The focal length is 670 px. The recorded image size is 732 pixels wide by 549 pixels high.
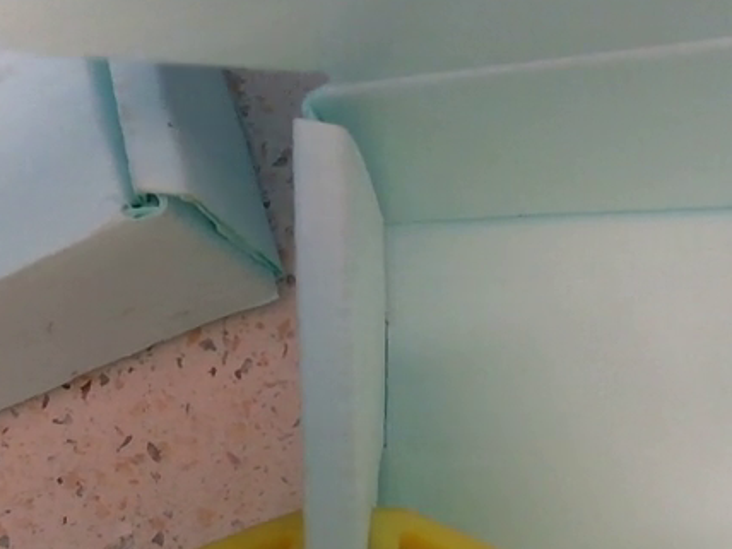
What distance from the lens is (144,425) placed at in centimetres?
11.7

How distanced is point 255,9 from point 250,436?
7.2cm

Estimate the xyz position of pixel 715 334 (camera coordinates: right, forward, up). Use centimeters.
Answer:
(5.1, 9.8, -0.9)

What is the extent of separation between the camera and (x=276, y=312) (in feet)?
0.382

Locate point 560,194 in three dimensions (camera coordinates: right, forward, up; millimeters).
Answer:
(28, 99, 12)

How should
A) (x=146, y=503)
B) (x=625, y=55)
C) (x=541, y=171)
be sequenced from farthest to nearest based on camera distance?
1. (x=146, y=503)
2. (x=541, y=171)
3. (x=625, y=55)

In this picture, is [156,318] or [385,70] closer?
[385,70]

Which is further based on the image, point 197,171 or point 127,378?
point 127,378

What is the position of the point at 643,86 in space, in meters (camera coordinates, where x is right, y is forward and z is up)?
(0.031, 0.075, 0.021)

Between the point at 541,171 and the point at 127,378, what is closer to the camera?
the point at 541,171

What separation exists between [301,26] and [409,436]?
0.209 feet

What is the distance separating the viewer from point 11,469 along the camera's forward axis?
4.79 inches

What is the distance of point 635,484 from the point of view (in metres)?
0.096

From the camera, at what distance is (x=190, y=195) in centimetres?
7.9

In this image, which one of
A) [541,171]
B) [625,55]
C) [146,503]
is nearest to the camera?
[625,55]

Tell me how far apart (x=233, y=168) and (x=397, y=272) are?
1.22 inches

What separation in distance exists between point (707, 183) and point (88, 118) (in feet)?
0.272

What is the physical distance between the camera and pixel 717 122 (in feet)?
0.266

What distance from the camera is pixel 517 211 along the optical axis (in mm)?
105

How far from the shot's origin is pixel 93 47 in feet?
0.215

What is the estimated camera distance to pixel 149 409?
0.118m
